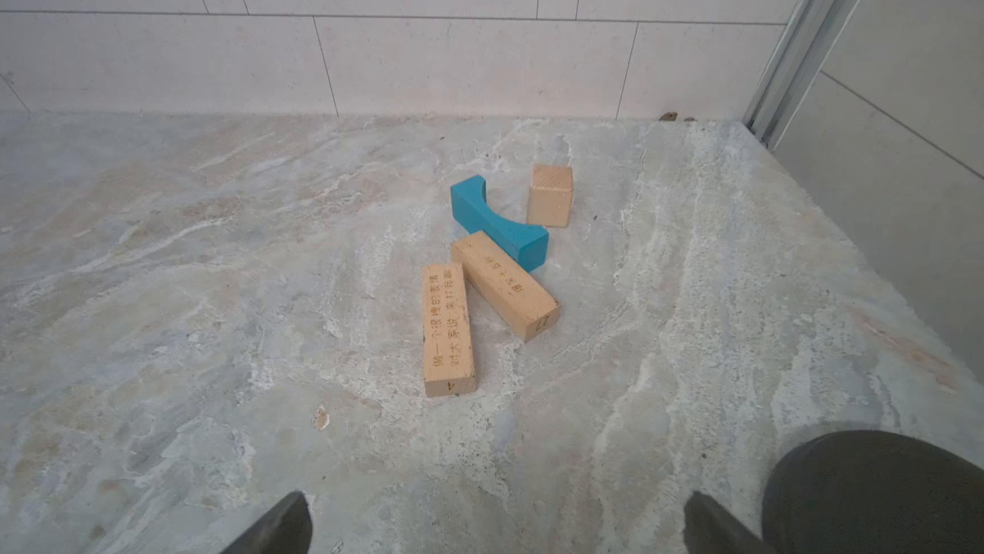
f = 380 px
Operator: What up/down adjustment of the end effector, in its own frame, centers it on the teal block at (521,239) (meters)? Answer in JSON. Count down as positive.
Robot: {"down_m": -0.010}
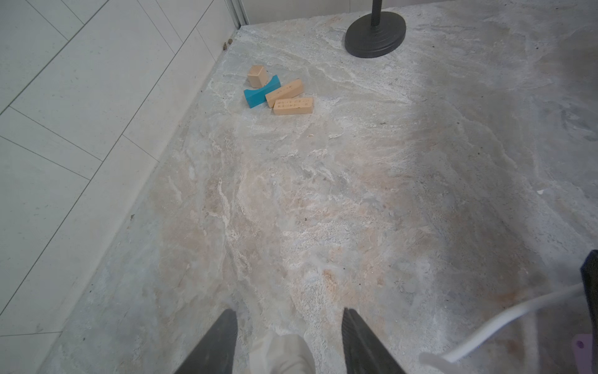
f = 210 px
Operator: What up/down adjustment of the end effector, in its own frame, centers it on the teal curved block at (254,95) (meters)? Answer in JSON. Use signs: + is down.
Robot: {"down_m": -0.066}
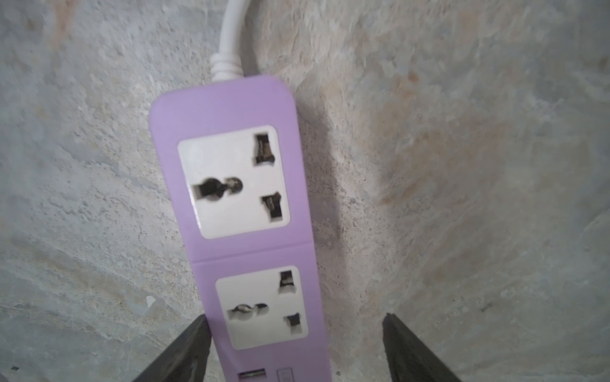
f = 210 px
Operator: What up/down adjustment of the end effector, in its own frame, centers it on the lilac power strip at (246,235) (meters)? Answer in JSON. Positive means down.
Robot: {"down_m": -0.044}
